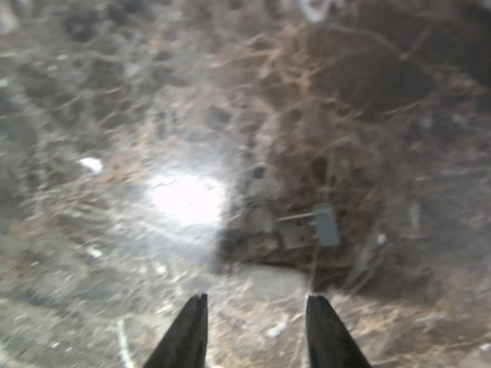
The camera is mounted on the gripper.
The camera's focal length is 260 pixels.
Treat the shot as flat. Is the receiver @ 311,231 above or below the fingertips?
above
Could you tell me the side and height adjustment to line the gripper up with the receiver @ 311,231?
21 mm right / 24 mm up
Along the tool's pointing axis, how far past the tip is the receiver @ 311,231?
about 11 mm
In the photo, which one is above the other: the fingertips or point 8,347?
the fingertips
